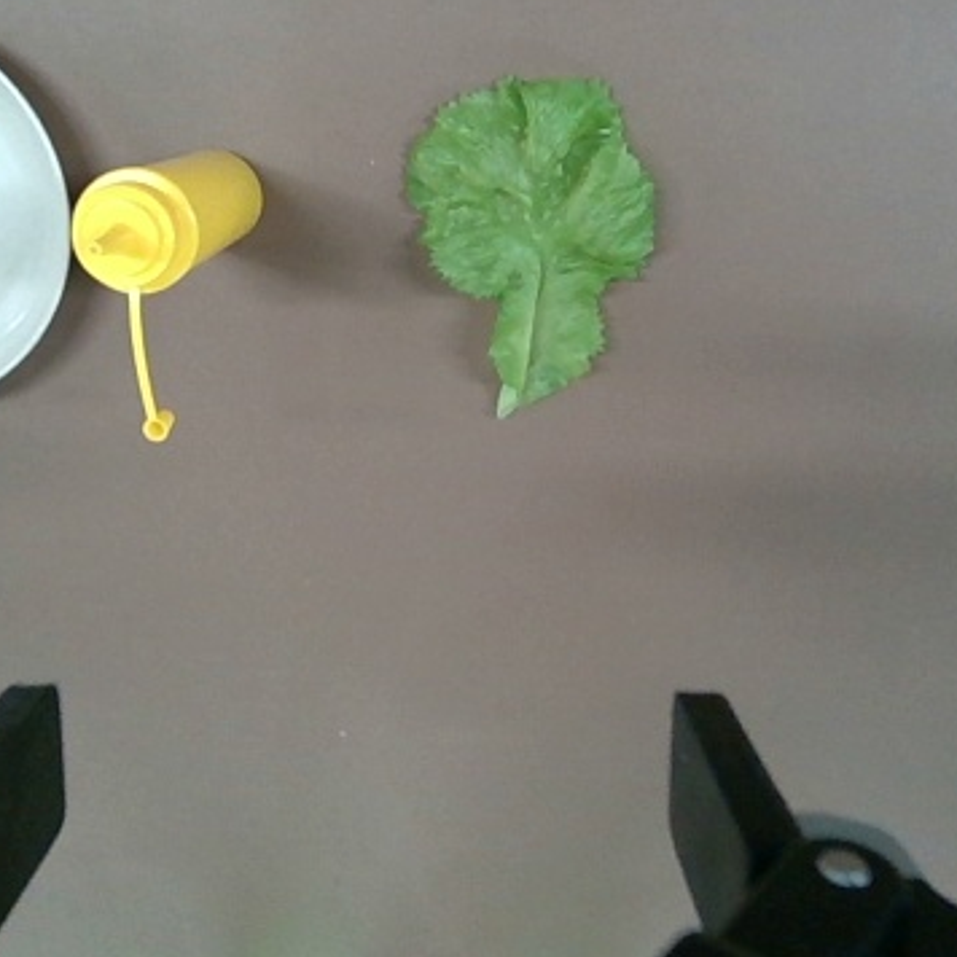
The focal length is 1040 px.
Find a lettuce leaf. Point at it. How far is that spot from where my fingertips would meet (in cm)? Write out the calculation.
Where the fingertips would meet: pixel (376, 716), depth ≈ 16.4 cm
Lettuce leaf: pixel (533, 213), depth ≈ 50.5 cm
Ahead = object depth - fingertip depth = 50.5 - 16.4 = 34.1 cm
Right of the fingertips ≈ 5.4 cm
Down from the fingertips ≈ -12.0 cm
Total distance = √(ahead² + right² + down²) = √(34.1² + 5.4² + (-12.0)²) = 36.6 cm
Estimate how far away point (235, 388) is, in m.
0.549
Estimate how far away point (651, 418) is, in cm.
54.4
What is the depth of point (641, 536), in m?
0.560
